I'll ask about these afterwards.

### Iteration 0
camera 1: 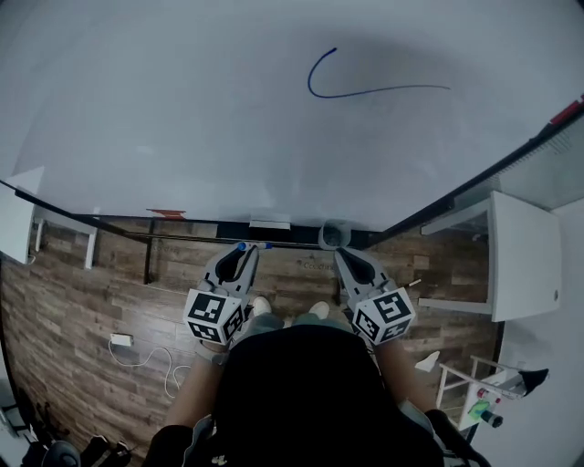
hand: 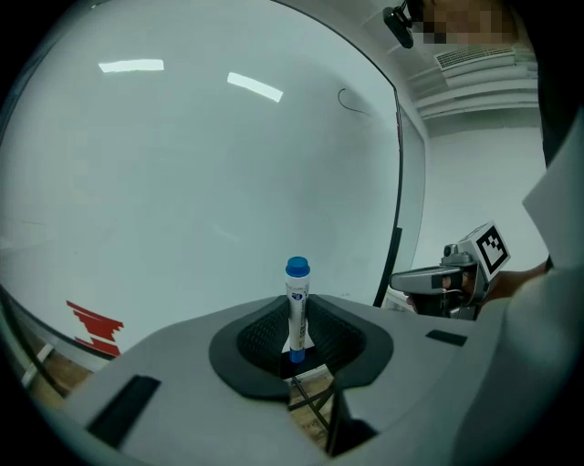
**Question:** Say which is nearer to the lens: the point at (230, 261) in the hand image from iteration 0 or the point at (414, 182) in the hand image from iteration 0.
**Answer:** The point at (230, 261) in the hand image from iteration 0


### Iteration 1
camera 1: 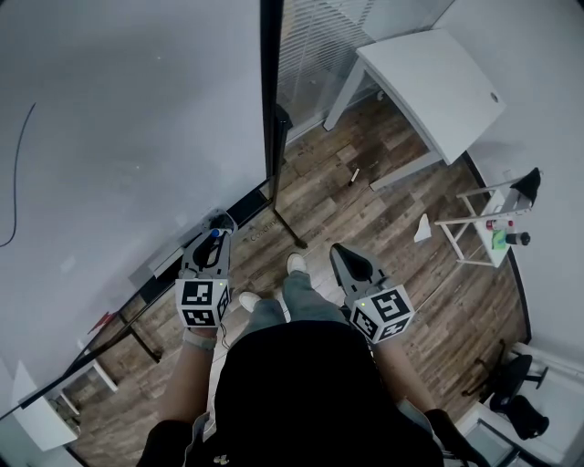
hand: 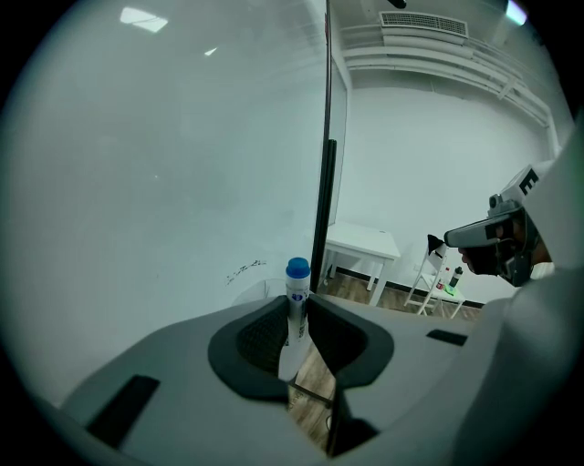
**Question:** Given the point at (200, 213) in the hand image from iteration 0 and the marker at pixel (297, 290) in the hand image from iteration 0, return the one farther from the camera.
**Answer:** The point at (200, 213) in the hand image from iteration 0

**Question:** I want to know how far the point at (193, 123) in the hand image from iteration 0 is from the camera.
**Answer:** 11.9 centimeters

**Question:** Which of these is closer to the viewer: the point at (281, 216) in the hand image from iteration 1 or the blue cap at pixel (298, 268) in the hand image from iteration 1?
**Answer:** The blue cap at pixel (298, 268) in the hand image from iteration 1

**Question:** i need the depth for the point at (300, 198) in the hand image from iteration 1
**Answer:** 18.6 centimeters

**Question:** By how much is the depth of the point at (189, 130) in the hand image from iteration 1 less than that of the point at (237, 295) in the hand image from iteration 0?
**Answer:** 11.9 centimeters

